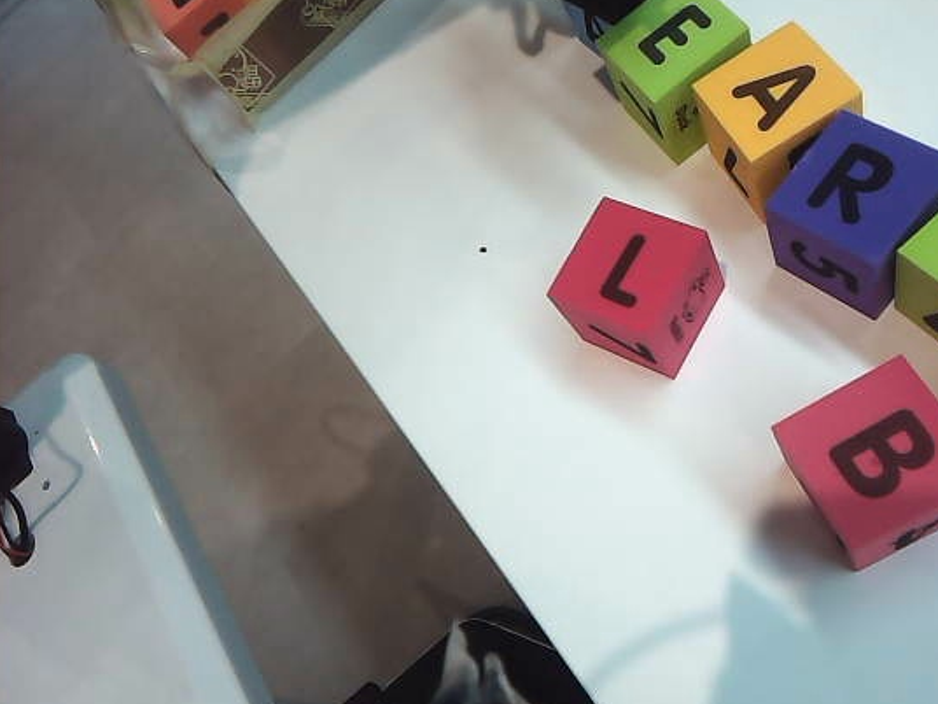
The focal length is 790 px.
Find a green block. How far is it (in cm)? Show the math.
Location: (672, 48)
Opposite edges: (627, 111), (734, 12)
Apparent span = √((734 - 627)² + (111 - 12)²) = 146 px
Actual span ≈ 6.7 cm
Distance = focal length · actual span / apparent span = 790 · 6.7 / 146 = 36.3 cm
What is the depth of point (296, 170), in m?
0.488
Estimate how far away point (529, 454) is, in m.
0.368
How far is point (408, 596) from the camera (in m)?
1.222
